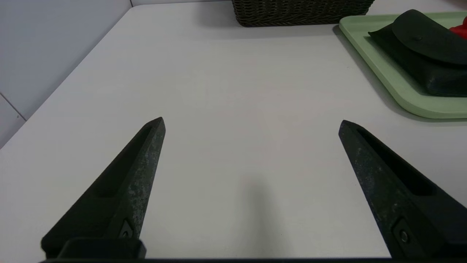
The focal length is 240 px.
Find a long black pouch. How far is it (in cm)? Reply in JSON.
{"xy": [427, 49], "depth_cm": 28.0}
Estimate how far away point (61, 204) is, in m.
0.192
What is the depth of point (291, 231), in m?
0.168
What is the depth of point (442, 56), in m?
0.266
